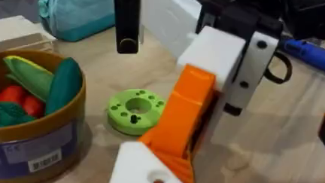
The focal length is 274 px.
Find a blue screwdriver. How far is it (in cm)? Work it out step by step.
Position in the image: (317, 54)
Edge pixels: (311, 66), (320, 46)
Size in the image = sqrt((320 - 311)**2 + (66 - 46)**2) = 22 px
Real size ~ 4.9 cm
Depth = focal length * real size / size in the image = 274 * 4.9 / 22 = 61.0 cm
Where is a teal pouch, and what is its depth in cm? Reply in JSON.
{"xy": [79, 7], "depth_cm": 54.6}
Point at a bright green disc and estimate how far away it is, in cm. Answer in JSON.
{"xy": [135, 110], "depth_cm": 42.1}
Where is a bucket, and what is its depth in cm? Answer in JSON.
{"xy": [23, 153], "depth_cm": 25.3}
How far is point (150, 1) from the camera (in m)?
0.269
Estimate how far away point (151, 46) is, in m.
0.594
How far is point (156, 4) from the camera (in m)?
0.264
